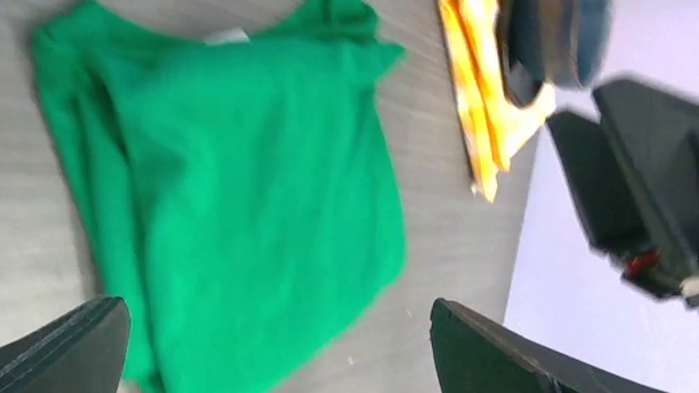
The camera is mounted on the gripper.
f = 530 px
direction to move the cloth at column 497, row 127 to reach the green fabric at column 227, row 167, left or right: left
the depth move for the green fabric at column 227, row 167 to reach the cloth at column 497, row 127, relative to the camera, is farther
